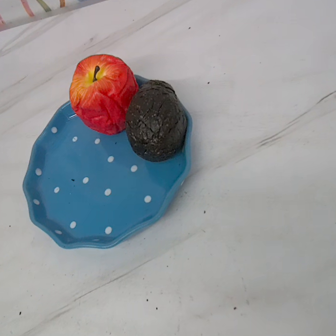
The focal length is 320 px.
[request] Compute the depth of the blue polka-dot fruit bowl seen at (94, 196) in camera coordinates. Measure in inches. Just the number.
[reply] 13.5
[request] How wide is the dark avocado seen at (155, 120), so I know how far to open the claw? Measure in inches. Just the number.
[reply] 2.3
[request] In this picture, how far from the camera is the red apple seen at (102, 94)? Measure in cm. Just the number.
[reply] 31.7
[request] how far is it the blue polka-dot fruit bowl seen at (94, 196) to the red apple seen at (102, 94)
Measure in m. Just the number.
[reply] 0.098
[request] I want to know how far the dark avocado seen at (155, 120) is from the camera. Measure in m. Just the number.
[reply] 0.287
